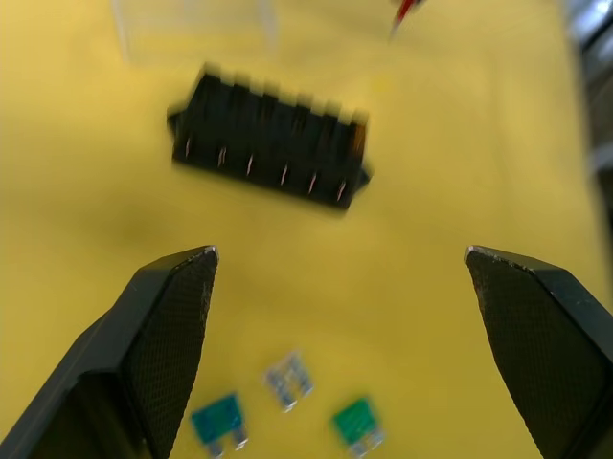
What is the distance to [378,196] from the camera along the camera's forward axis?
212 mm

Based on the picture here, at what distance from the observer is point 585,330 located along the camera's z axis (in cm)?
6.1

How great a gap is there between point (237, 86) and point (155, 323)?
0.150m

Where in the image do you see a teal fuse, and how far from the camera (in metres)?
[217,419], 0.139 metres

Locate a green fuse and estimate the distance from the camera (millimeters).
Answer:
(356, 421), 150 millimeters

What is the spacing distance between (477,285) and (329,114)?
0.428 ft

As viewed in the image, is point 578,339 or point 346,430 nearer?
point 578,339

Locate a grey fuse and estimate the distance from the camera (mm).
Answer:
(288, 377), 152 mm

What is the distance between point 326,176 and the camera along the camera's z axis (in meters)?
0.191

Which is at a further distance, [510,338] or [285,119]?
[285,119]

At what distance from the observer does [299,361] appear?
15.6 centimetres

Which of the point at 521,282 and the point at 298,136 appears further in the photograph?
the point at 298,136

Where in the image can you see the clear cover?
[191, 30]

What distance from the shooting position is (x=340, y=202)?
19.8 centimetres

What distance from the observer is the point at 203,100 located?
0.591 ft

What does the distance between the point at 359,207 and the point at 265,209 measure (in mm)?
52

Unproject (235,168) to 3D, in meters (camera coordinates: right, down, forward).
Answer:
(-0.035, -0.029, 0.189)

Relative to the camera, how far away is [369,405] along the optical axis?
0.504 feet

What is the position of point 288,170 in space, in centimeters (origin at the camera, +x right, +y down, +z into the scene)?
(-0.8, -2.8, 18.8)

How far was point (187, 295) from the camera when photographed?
7.9 cm

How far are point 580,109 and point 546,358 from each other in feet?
1.110
